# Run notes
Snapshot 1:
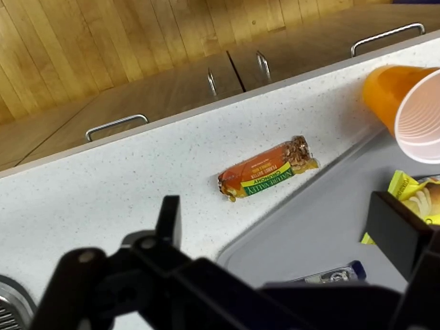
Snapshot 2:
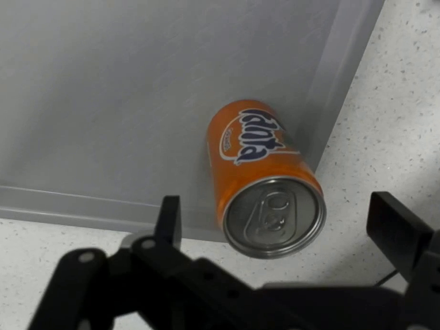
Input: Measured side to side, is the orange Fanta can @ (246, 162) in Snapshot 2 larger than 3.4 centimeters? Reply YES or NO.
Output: YES.
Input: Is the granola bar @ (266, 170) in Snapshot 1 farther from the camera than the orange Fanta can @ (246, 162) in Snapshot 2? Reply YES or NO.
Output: YES.
